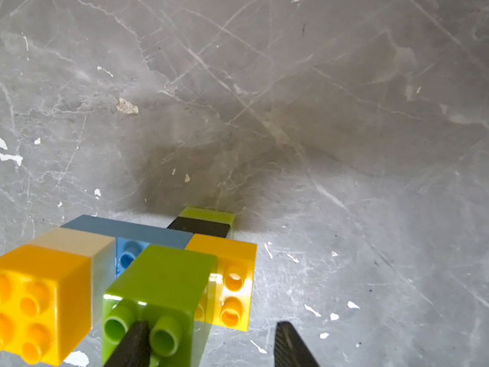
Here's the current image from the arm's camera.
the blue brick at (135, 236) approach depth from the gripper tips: 45 mm.
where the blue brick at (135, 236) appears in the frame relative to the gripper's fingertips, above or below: Above.
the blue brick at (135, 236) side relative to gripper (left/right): Left.
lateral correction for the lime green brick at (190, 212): Left.
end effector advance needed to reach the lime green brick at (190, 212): 86 mm.
